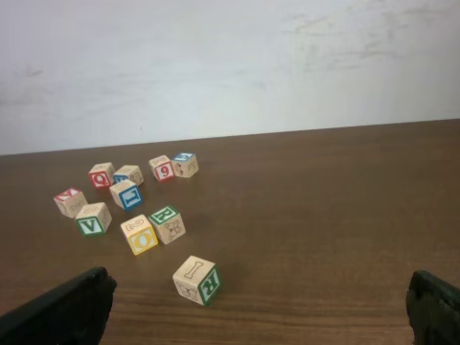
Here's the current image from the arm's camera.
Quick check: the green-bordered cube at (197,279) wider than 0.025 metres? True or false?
true
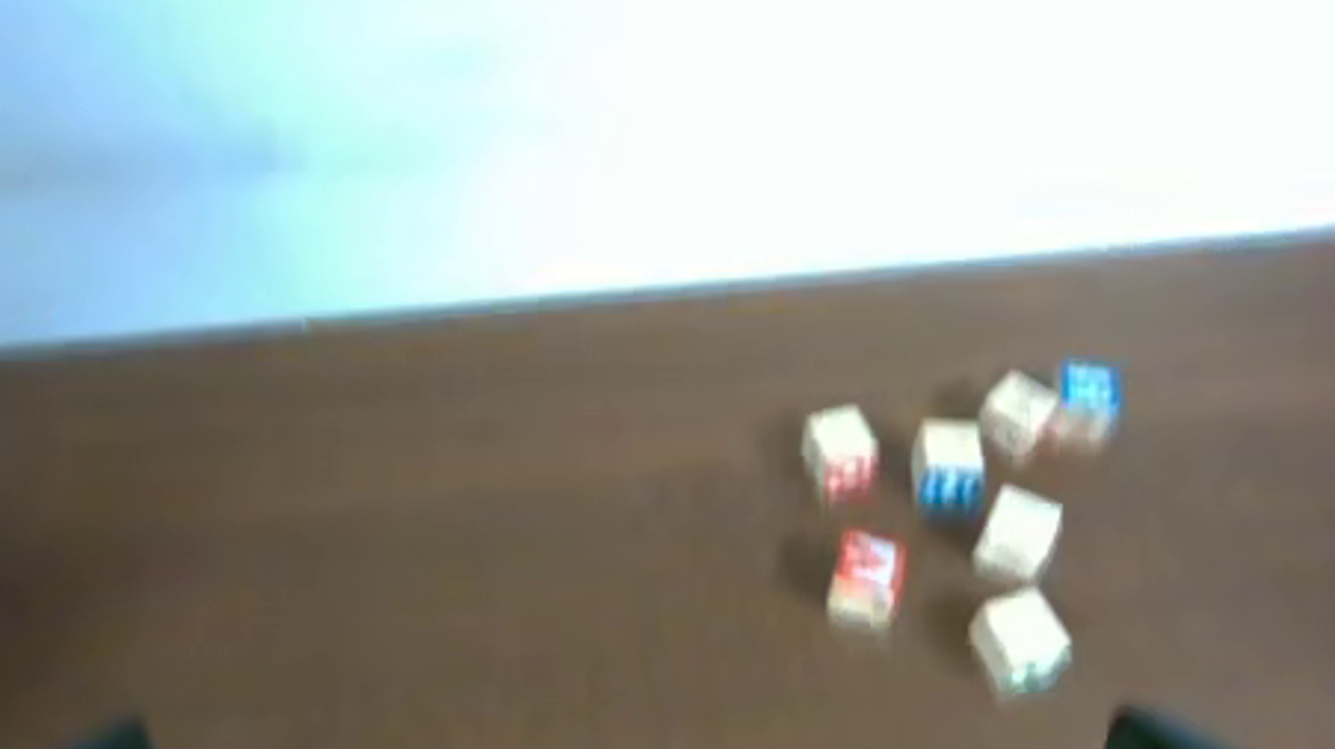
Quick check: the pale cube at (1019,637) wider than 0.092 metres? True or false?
false
